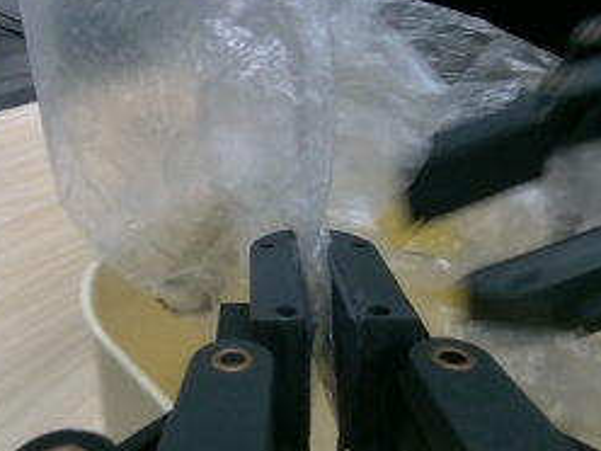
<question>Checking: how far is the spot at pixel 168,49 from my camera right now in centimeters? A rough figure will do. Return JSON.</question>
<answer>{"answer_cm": 13}</answer>
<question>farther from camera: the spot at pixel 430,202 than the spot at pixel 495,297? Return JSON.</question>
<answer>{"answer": true}</answer>
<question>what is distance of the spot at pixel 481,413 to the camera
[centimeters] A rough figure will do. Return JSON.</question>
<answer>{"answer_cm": 6}</answer>
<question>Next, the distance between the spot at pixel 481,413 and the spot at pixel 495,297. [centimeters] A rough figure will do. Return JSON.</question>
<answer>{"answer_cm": 3}</answer>
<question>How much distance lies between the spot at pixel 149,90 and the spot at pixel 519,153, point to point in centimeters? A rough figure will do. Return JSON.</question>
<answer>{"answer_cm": 9}</answer>
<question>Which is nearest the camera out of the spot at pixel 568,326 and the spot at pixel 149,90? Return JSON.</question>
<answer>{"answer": "spot at pixel 568,326"}</answer>
